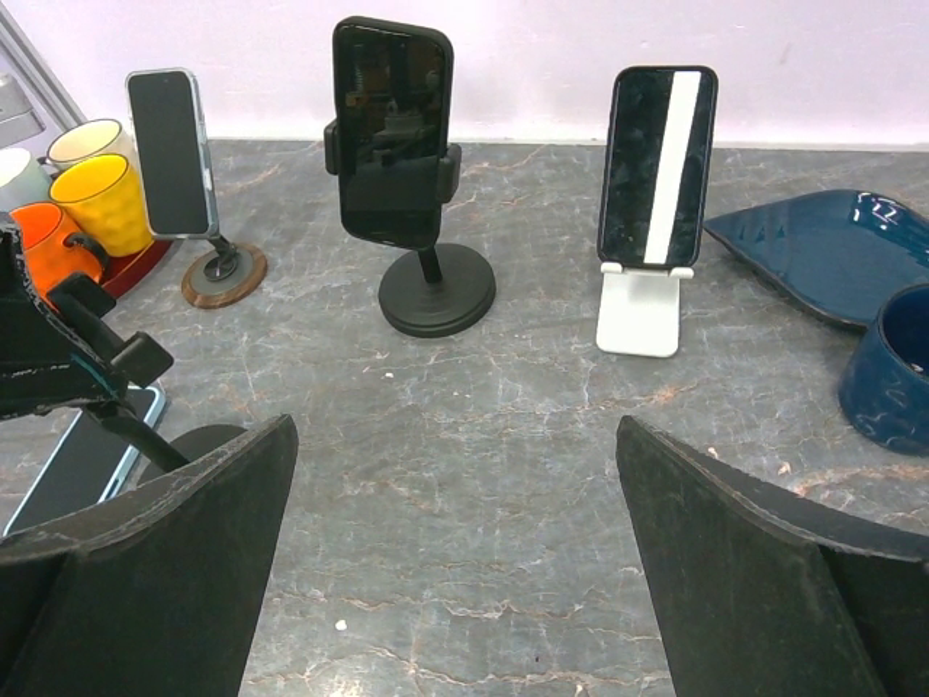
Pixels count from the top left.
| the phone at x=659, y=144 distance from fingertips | 35 cm |
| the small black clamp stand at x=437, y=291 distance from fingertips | 39 cm |
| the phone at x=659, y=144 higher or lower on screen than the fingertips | higher |
